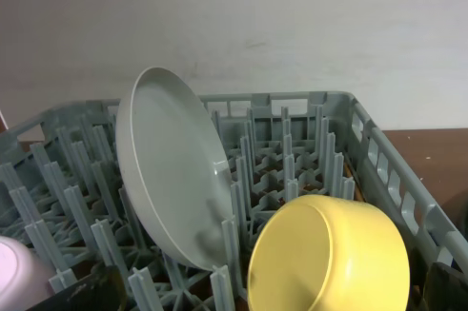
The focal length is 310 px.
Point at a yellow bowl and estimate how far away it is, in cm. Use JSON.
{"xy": [328, 283], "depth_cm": 16.8}
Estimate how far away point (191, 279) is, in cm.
29.4
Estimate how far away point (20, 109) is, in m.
0.61
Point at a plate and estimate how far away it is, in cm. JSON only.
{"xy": [172, 155], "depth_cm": 29.5}
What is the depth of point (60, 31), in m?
0.54
